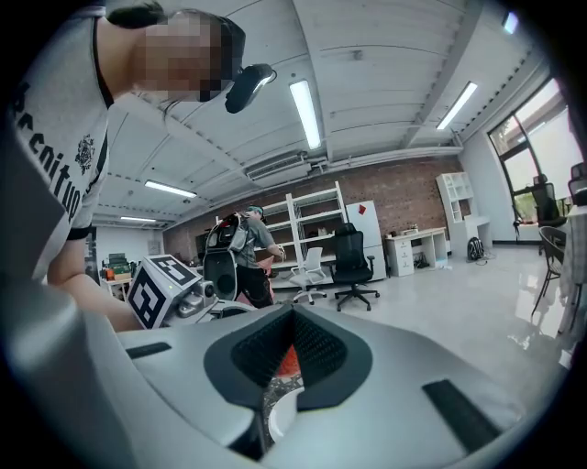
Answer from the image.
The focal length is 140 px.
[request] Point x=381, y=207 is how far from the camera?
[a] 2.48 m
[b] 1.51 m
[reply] a
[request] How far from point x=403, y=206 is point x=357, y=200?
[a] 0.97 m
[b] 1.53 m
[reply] a
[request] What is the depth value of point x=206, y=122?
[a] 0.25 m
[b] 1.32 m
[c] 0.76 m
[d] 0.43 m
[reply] b
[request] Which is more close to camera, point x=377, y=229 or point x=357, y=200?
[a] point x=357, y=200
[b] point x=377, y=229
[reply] b
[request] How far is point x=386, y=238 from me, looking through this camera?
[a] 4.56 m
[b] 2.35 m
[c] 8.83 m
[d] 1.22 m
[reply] b
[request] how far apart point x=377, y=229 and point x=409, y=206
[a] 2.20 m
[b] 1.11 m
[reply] b
